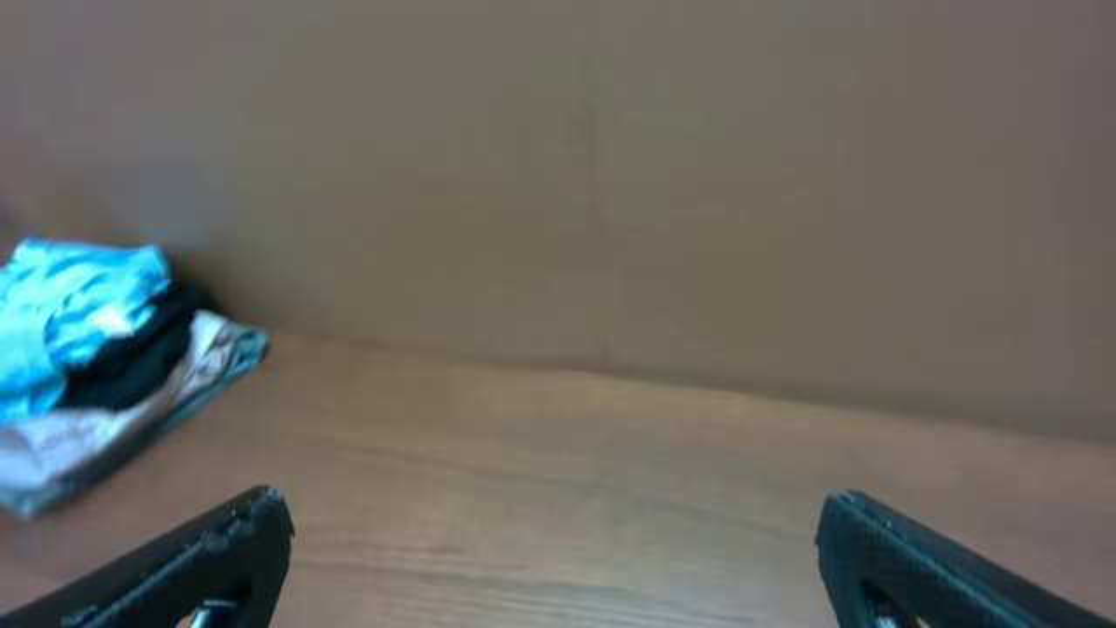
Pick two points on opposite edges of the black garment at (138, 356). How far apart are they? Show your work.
Real size: about 6.6 cm
Edges: (124, 339), (162, 384)
Apparent size = sqrt((162 - 124)^2 + (384 - 339)^2) = 59 px
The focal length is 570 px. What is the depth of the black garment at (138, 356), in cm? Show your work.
Distance from the camera = focal length * real size / apparent size = 570 * 6.6 / 59 = 63.8 cm
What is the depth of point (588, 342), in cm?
67.7
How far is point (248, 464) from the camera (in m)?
0.626
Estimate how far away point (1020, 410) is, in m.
0.589
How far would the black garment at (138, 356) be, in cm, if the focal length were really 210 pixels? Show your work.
Distance from the camera = focal length * real size / apparent size = 210 * 6.6 / 59 = 23.5 cm
